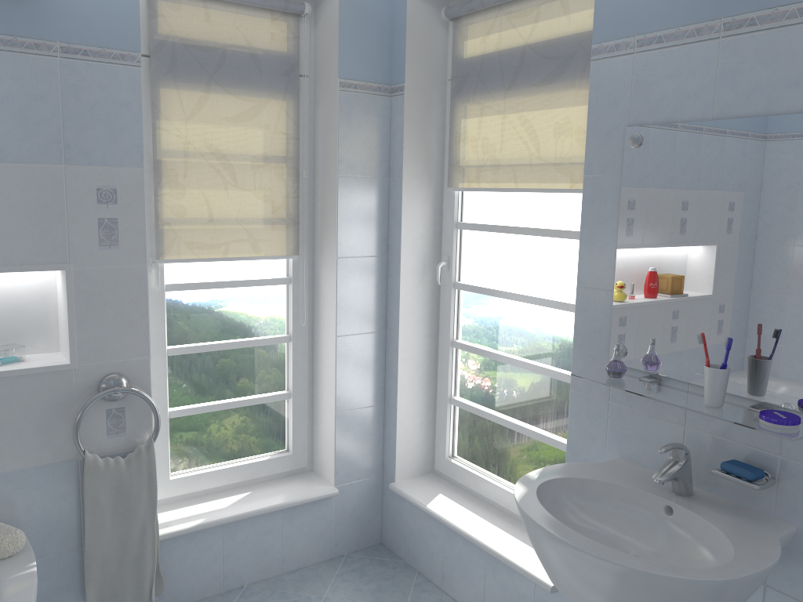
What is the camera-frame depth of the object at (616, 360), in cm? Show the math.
Opposite edges: (625, 346), (611, 377)
True span parallel to the image plane ≈ 9.5 cm
Apparent span = sqrt((625 - 611)^2 + (377 - 346)^2) = 34 px
Focal length ≈ 700 px
Depth = focal length * true span / apparent span = 700 * 9.5 / 34 = 195.6 cm
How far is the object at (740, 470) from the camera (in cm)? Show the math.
Opposite edges: (721, 463), (763, 478)
True span parallel to the image plane ≈ 10.8 cm
Apparent span = sqrt((763 - 721)^2 + (478 - 463)^2) = 45 px
Depth = focal length * true span / apparent span = 700 * 10.8 / 45 = 168.0 cm
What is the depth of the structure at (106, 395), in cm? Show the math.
Opposite edges: (74, 422), (160, 422)
True span parallel to the image plane ≈ 30.0 cm
Apparent span = 160 - 74 = 86 px
Depth = focal length * true span / apparent span = 700 * 30.0 / 86 = 244.2 cm
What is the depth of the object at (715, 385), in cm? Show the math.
Opposite edges: (717, 368), (714, 408)
True span parallel to the image plane ≈ 9.7 cm
Apparent span = sqrt((717 - 714)^2 + (408 - 368)^2) = 40 px
Depth = focal length * true span / apparent span = 700 * 9.7 / 40 = 169.7 cm
